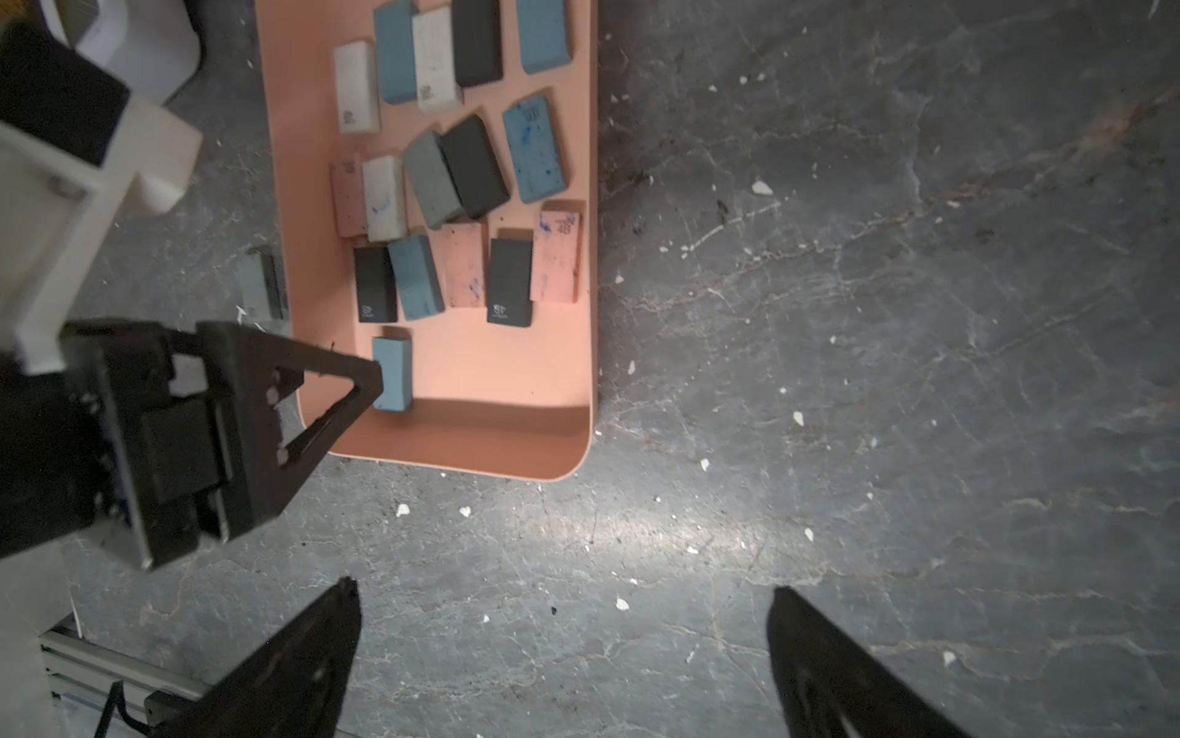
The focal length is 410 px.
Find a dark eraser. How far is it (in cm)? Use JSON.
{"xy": [469, 152], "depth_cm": 22.8}
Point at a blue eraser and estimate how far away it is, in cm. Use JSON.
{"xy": [526, 119], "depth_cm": 21.7}
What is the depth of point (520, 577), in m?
0.273
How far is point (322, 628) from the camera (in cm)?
8.1
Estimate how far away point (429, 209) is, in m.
0.240
